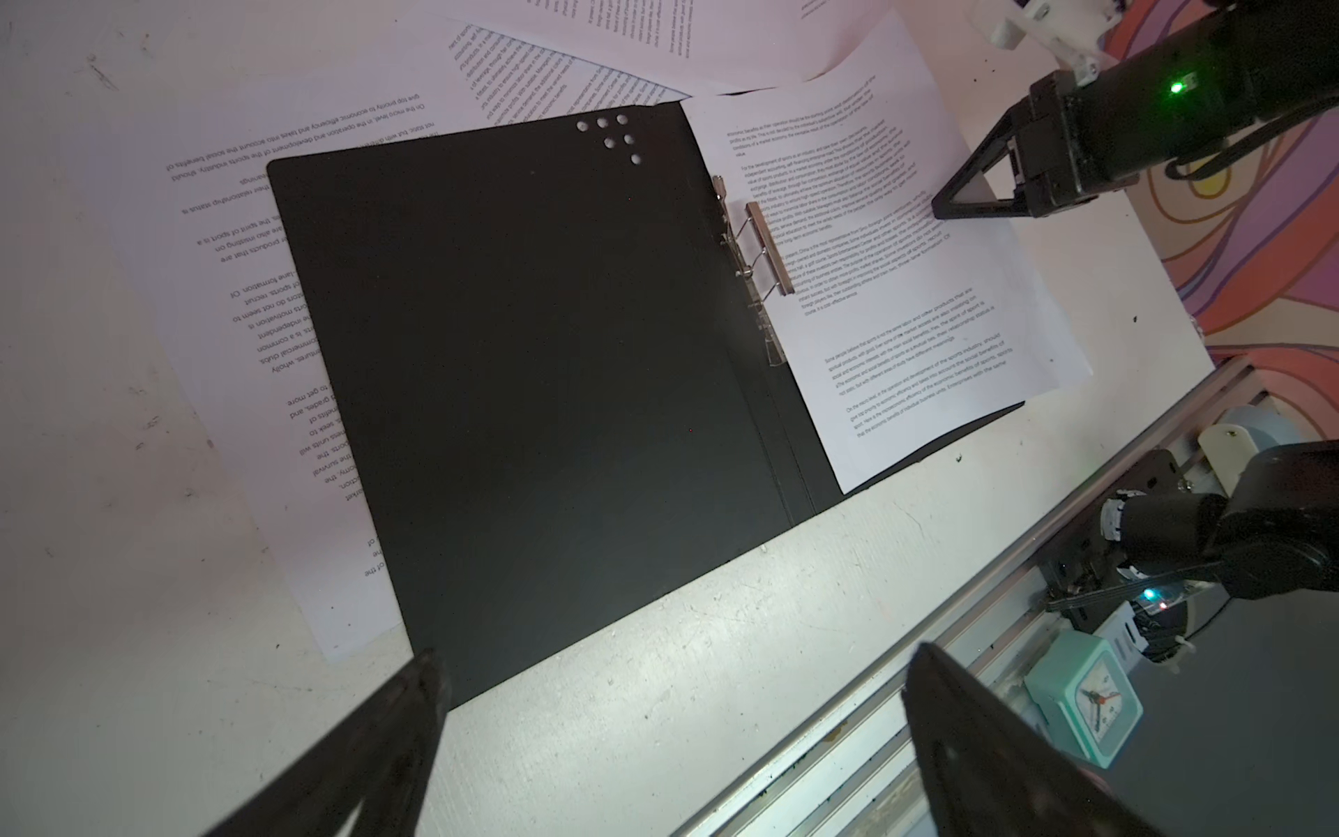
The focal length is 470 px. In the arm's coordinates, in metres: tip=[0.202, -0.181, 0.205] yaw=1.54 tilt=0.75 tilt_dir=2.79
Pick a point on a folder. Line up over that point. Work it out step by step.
Folder: pixel (583, 440)
Spot straight below the gripper: (571, 586)
Error right in the picture ≈ 0.004 m
Error up in the picture ≈ 0.081 m
Picture right, in the arm's axes = (cos(yaw), sin(yaw)) = (cos(1.54), sin(1.54)) = (0.031, 1.000)
Picture up, in the arm's axes = (-sin(yaw), cos(yaw)) = (-1.000, 0.031)
Move = error right × picture right + error up × picture up = 0.004 × (0.031, 1.000) + 0.081 × (-1.000, 0.031) = (-0.081, 0.007) m
New position = tip + move = (0.202, -0.181) + (-0.081, 0.007) = (0.121, -0.174) m
Length of the move = √((-0.081)² + 0.007²) = 0.081 m
Lined up already (within 0.02 m)? 0.081 ≥ 0.02, so no
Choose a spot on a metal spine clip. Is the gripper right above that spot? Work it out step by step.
Metal spine clip: pixel (783, 286)
Spot straight below the gripper: (571, 586)
Error right in the picture ≈ 0.136 m
Error up in the picture ≈ 0.186 m
Picture right, in the arm's axes = (cos(yaw), sin(yaw)) = (cos(1.54), sin(1.54)) = (0.031, 1.000)
Picture up, in the arm's axes = (-sin(yaw), cos(yaw)) = (-1.000, 0.031)
Move = error right × picture right + error up × picture up = 0.136 × (0.031, 1.000) + 0.186 × (-1.000, 0.031) = (-0.182, 0.142) m
New position = tip + move = (0.202, -0.181) + (-0.182, 0.142) = (0.020, -0.039) m
Length of the move = √((-0.182)² + 0.142²) = 0.231 m
Lined up (within 0.02 m)? 0.231 ≥ 0.02, so no
